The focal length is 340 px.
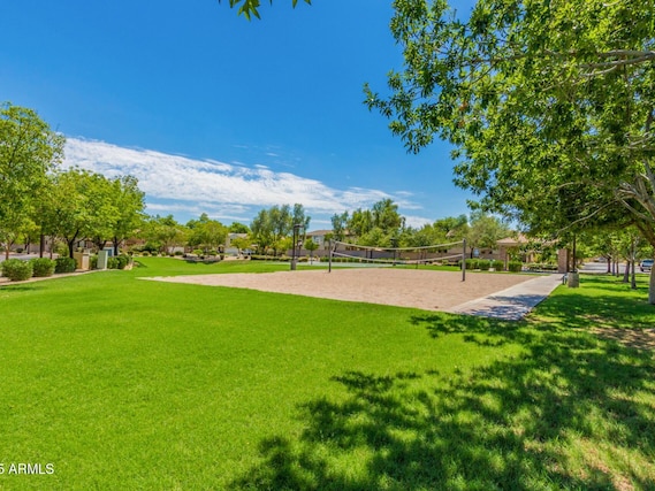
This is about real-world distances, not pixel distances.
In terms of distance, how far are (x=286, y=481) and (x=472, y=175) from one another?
923cm

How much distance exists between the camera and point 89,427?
2911mm

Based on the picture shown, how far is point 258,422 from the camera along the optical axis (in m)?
3.00

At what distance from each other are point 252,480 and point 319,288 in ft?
37.2

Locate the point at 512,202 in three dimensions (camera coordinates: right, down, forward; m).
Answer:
(5.59, -1.28, 10.11)

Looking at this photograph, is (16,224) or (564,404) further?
(16,224)

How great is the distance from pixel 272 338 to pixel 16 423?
328 centimetres

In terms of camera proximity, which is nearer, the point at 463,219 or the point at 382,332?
the point at 382,332

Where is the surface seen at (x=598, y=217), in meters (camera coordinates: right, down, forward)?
(7.55, -0.77, 9.27)

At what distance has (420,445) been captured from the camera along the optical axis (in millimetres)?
2662

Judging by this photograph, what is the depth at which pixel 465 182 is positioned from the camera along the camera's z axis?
1025cm

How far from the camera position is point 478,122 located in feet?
16.2

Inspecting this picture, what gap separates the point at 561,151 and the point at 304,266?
25.2 meters

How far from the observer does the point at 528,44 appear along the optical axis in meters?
3.86

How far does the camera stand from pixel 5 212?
12.2m

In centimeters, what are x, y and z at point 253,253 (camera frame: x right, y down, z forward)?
(-1183, 132, 5602)

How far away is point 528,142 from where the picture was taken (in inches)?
259

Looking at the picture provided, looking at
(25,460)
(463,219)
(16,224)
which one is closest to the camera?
(25,460)

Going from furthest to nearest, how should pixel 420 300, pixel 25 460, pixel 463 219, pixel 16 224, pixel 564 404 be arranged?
pixel 463 219
pixel 16 224
pixel 420 300
pixel 564 404
pixel 25 460

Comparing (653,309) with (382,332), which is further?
(653,309)

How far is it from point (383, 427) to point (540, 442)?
1264 millimetres

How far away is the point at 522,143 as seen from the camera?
6694 millimetres

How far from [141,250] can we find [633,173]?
64.4 meters
